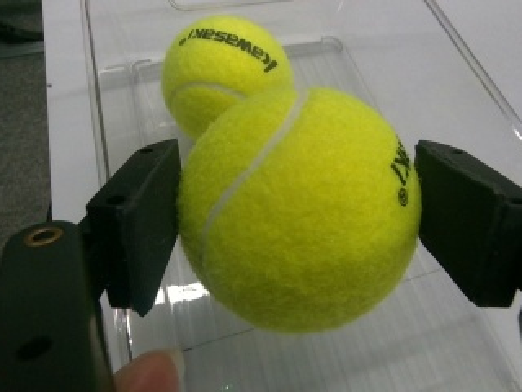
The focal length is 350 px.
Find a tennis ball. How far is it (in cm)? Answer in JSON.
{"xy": [299, 195], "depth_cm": 8.2}
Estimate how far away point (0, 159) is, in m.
0.91
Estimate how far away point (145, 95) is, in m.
0.22
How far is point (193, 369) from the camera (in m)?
0.14
